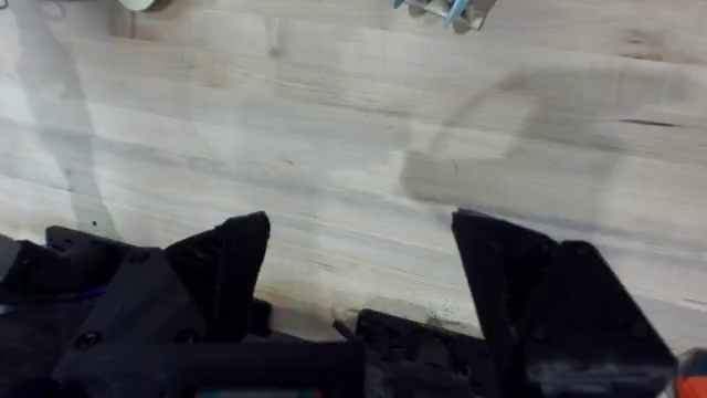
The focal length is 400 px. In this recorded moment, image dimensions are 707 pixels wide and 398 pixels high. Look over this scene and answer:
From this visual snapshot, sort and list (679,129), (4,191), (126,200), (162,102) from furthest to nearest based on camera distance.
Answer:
(4,191) > (126,200) > (162,102) > (679,129)

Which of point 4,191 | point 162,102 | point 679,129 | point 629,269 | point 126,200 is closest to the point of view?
point 679,129

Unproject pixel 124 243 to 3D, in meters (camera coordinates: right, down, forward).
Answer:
(-0.344, 0.074, 0.594)

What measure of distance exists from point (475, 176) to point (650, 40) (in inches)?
8.09

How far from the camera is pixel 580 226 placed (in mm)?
433

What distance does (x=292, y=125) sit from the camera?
0.492 m

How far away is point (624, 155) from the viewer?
1.341ft

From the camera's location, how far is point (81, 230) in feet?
1.999

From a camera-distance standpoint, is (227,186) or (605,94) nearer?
(605,94)

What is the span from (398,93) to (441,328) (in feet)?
0.940

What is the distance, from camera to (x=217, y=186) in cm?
53.6

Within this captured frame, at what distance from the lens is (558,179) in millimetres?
429

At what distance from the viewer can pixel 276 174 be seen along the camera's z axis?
510 millimetres

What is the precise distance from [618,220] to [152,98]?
1.886 ft

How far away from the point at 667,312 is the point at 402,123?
0.348 meters

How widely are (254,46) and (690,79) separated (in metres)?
0.456

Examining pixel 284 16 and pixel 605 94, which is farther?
pixel 284 16

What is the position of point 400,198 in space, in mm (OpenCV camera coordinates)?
(50, 6, 477)

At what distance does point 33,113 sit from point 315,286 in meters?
0.484

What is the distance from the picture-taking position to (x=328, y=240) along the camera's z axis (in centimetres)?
51.1

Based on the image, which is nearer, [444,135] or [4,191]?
[444,135]

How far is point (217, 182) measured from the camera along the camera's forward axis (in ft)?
1.754

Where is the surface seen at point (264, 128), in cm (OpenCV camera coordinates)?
(-11.6, -8.0, 50.2)
